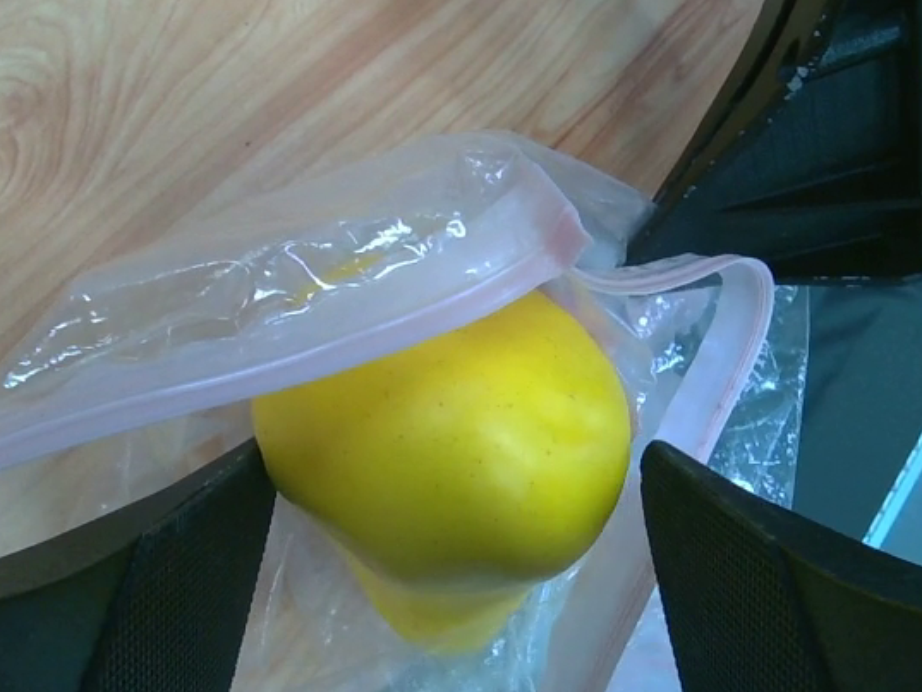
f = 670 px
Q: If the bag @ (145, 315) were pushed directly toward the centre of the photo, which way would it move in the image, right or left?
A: right
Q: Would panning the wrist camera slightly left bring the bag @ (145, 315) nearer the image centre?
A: yes
